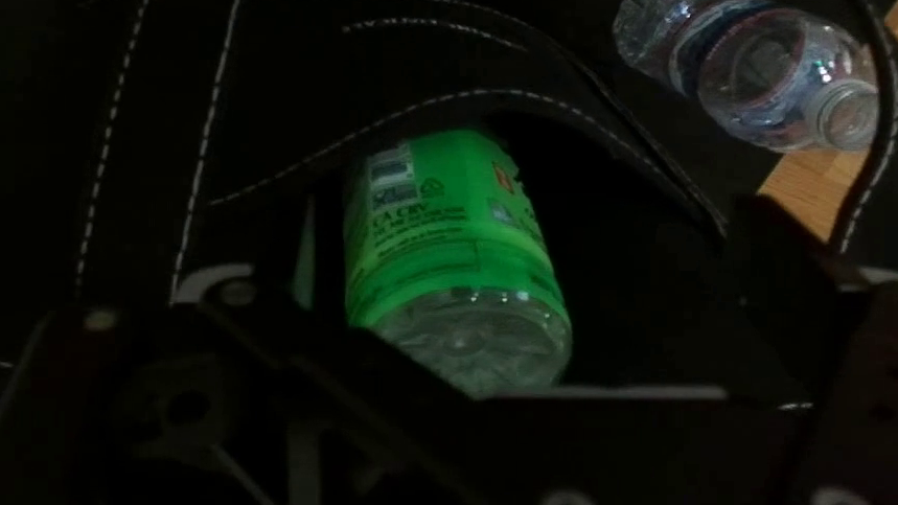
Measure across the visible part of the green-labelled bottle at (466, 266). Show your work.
Physical size ≈ 6.5 cm
Edge pixels: (344, 306), (544, 242)
Size in the image = sqrt((544 - 344)^2 + (306 - 242)^2) = 210 px
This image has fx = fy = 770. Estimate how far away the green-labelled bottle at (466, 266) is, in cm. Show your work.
Depth = focal length * physical size / size in the image = 770 * 6.5 / 210 = 23.8 cm
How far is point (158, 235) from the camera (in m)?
0.21
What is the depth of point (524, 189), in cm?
27.4
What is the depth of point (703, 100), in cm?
35.6
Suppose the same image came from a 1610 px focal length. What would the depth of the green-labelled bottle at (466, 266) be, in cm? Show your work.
Depth = focal length * physical size / size in the image = 1610 * 6.5 / 210 = 49.8 cm
